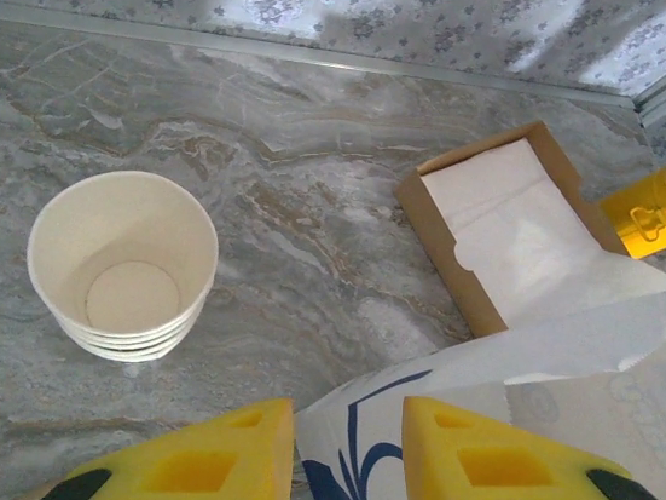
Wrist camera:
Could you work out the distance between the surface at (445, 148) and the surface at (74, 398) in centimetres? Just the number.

46.8

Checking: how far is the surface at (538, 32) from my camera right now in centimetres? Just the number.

62.0

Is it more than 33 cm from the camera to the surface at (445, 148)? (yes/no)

Yes.

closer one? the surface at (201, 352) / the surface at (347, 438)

surface at (347, 438)

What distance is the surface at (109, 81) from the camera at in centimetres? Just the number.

46.6

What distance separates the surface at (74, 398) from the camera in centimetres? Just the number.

36.2

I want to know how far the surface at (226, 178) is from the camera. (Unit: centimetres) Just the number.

47.0

